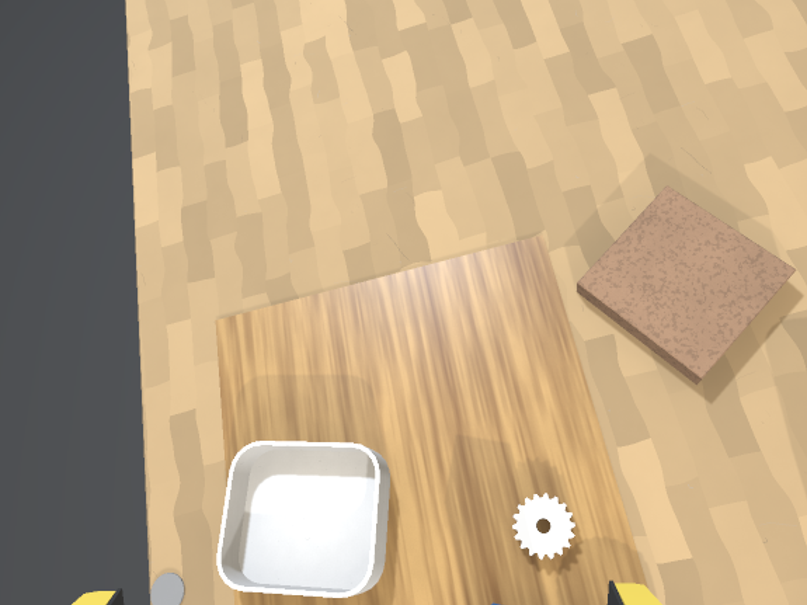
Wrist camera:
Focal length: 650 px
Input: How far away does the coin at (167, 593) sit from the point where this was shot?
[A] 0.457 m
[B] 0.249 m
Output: A
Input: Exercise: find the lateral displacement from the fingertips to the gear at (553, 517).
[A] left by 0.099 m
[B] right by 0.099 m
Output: B
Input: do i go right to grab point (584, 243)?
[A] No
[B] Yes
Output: B
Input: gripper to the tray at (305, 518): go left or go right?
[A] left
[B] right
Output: A
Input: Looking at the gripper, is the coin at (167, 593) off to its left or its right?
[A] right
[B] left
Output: B
